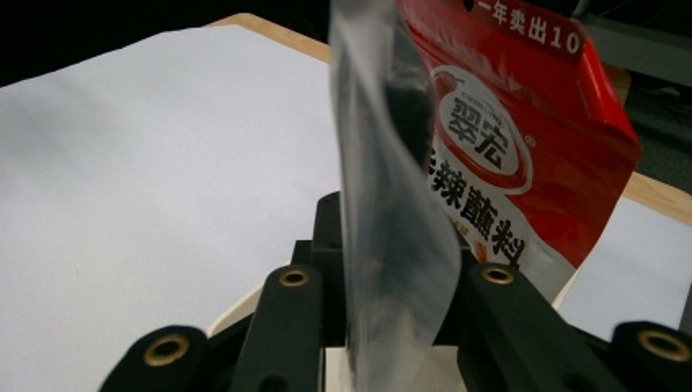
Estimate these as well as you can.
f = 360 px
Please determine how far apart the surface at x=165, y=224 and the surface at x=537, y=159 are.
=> Estimated: 31.4 centimeters.
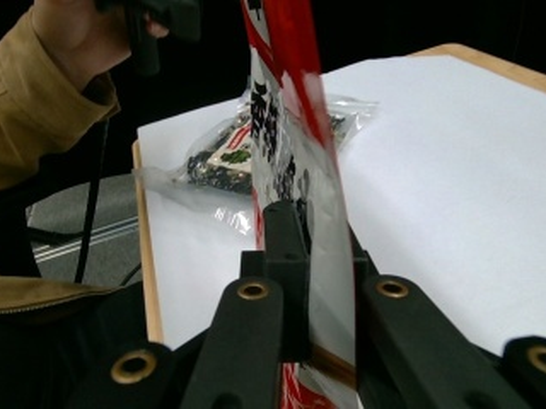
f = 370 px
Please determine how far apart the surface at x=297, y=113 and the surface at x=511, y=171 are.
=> Estimated: 36.6 centimeters.
